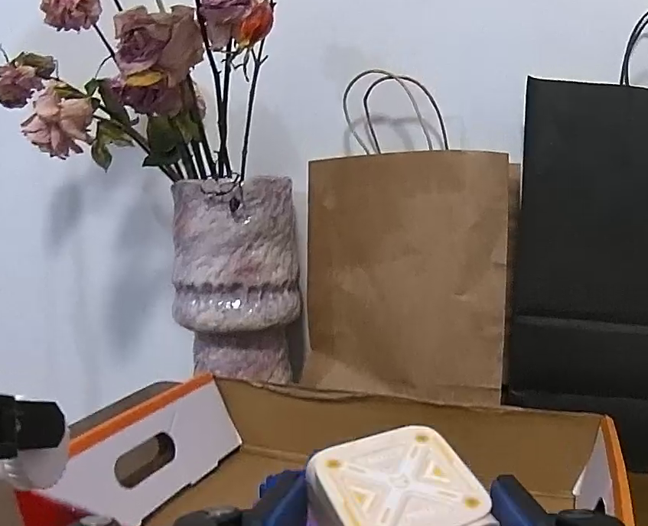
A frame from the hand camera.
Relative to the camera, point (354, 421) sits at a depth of forty-four centimetres.
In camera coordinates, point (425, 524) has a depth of twelve centimetres.
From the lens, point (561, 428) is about thirty-seven centimetres away.
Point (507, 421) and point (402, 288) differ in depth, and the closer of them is point (507, 421).
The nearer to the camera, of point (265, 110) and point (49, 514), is point (49, 514).
